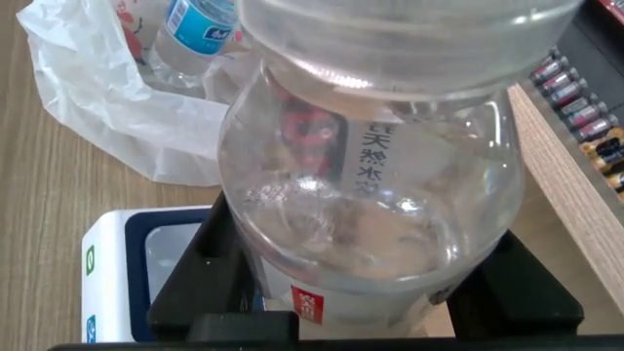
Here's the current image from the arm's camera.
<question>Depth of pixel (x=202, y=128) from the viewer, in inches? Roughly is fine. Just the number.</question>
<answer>10</answer>
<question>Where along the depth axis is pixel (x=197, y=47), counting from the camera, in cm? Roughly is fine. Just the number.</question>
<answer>31</answer>
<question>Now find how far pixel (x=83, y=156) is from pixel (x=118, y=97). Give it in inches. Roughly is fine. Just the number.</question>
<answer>3</answer>
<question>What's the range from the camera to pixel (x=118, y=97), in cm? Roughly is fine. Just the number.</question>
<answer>23</answer>
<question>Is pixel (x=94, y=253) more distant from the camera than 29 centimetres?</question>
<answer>No</answer>
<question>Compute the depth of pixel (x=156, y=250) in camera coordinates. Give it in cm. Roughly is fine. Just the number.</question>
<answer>21</answer>
